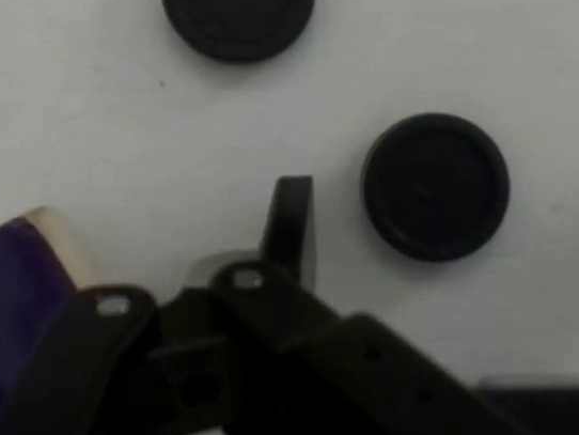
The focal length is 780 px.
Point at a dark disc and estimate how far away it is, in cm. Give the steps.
Pixel: (434, 187)
Edges: (430, 262), (440, 113)
Span in the image = √((440 - 430)² + (262 - 113)²) = 149 px
Real span ≈ 3.1 cm
Depth = focal length × real span / span in the image = 780 × 3.1 / 149 = 16.2 cm
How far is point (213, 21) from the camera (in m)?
0.160
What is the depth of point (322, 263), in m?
0.166
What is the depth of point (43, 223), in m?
0.134
